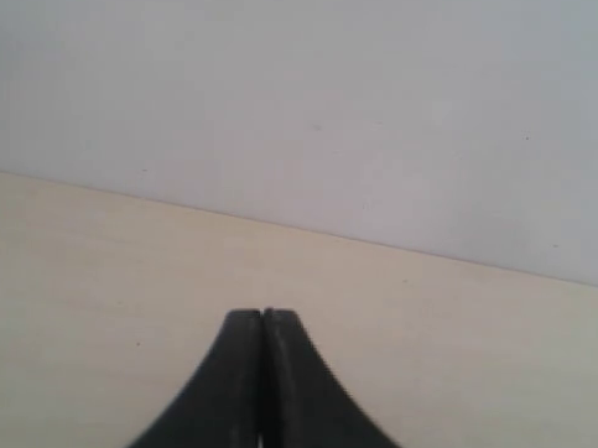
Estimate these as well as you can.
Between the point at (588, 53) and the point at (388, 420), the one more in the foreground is the point at (388, 420).
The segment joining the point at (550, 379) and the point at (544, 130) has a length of 10.5 inches.
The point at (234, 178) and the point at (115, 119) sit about 5.6 inches from each other.
